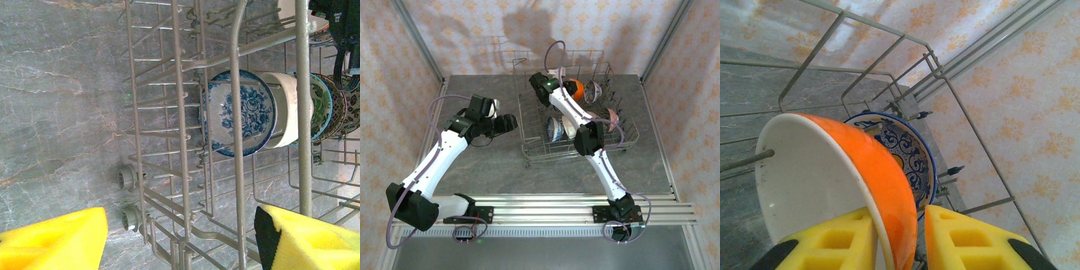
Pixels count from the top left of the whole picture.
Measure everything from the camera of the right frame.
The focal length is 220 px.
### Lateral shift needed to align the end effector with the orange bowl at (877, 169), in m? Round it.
left: 0.01 m

